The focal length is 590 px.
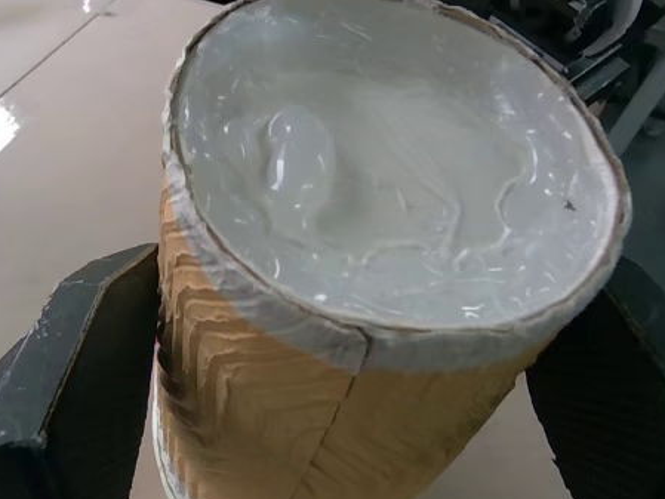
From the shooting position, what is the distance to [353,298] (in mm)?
59

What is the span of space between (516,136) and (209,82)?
0.040 m

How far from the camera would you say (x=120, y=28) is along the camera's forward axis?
0.503 metres

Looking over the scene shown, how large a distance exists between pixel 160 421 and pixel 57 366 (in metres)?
0.040

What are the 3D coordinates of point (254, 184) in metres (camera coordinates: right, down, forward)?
(-0.009, -0.007, 0.064)

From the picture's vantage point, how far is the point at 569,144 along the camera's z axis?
0.251 ft

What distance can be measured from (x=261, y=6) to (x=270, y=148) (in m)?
0.022

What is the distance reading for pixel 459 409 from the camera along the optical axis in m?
0.072

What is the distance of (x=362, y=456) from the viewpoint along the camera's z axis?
2.82 inches

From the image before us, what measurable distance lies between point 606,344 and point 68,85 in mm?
437

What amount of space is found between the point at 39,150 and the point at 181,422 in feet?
1.103

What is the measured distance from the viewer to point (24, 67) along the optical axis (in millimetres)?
421

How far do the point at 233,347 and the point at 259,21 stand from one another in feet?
0.139

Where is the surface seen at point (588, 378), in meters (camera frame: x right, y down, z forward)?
(0.032, 0.016, 0.077)

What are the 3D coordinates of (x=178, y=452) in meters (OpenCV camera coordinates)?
(-0.023, 0.031, 0.087)

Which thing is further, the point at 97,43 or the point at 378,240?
the point at 97,43

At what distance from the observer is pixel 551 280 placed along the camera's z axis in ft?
0.214

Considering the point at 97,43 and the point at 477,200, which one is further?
the point at 97,43

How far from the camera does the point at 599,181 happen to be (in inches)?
2.88

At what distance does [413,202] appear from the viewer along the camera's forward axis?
6.9cm
